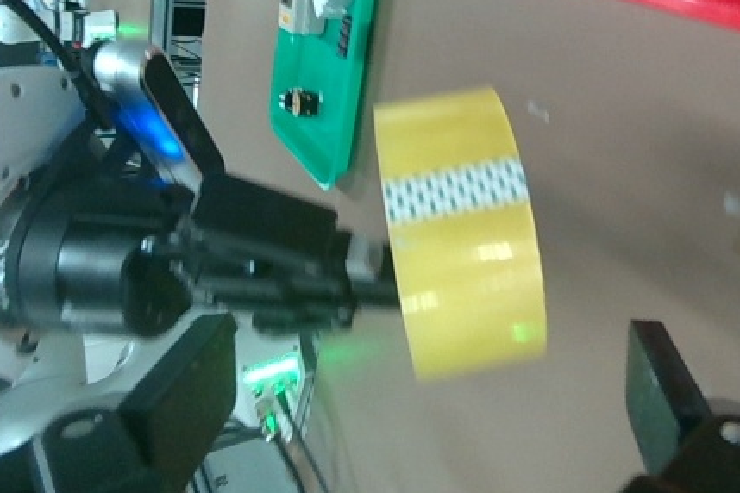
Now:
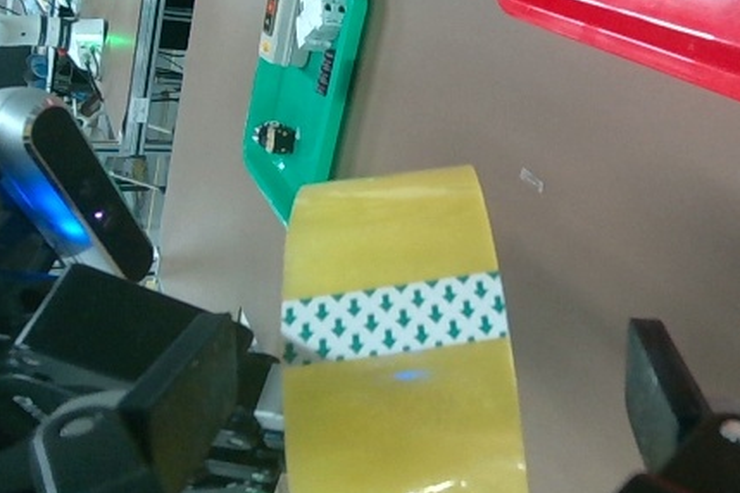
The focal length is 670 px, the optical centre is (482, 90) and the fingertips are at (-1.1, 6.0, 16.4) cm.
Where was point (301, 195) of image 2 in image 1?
[378, 116]
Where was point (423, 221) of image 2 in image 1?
[465, 127]
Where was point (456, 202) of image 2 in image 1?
[486, 114]
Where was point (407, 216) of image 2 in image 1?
[454, 125]
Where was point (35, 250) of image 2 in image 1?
[140, 166]
